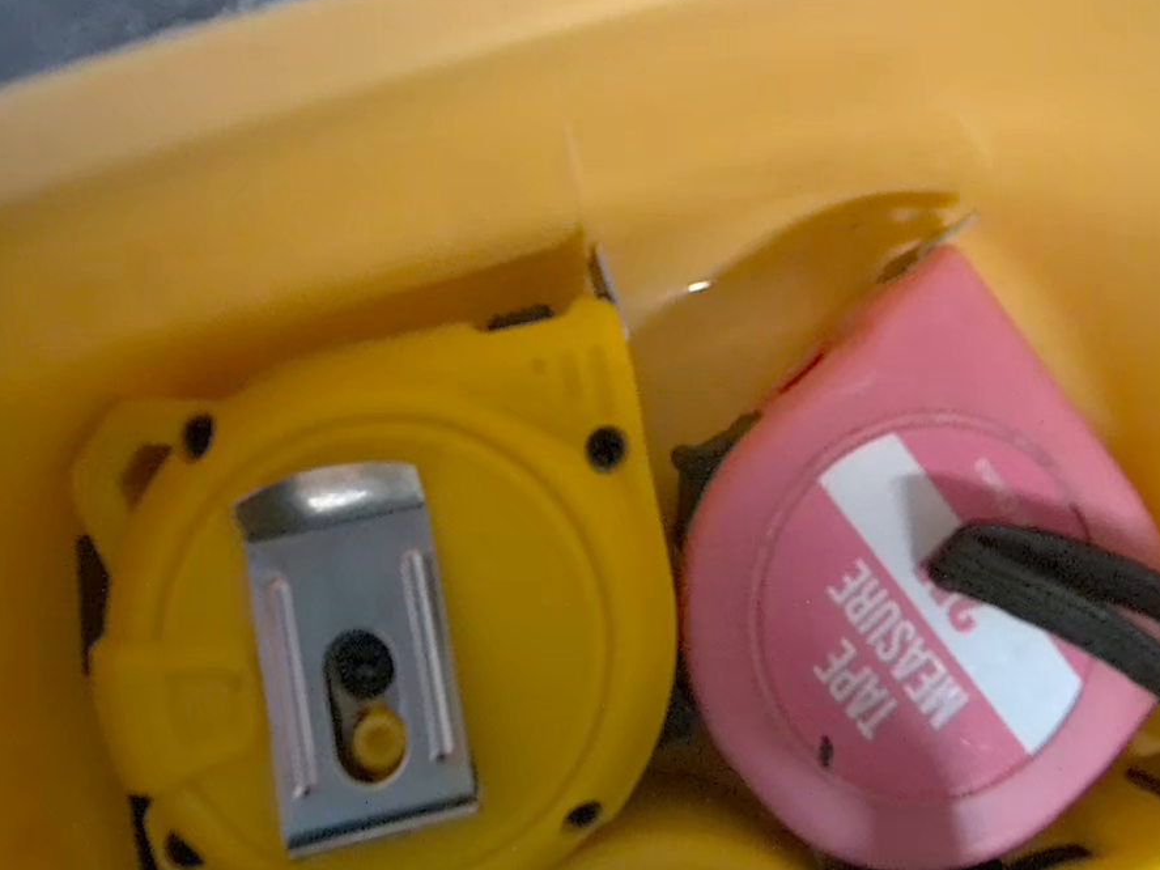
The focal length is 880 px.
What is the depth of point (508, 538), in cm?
8.8
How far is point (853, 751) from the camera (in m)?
0.099
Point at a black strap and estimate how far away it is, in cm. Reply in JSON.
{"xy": [1012, 567], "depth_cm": 9.8}
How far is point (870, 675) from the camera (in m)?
0.099
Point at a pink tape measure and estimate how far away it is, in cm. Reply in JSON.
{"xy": [900, 714], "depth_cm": 10.0}
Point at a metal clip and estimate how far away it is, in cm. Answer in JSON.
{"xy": [368, 735], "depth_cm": 8.6}
